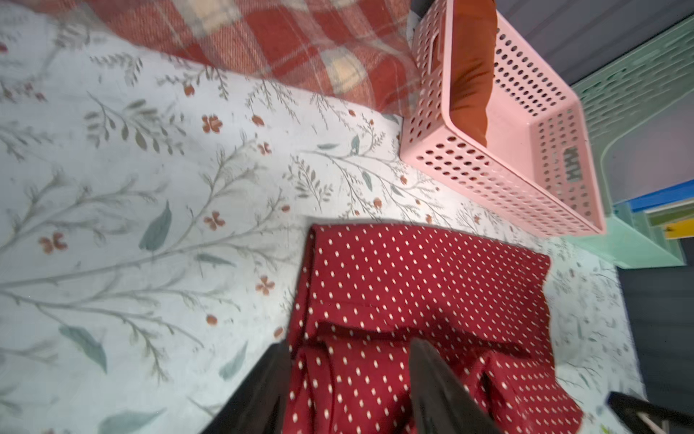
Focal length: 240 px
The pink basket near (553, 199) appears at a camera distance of thirty-one centimetres.
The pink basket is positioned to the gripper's right.
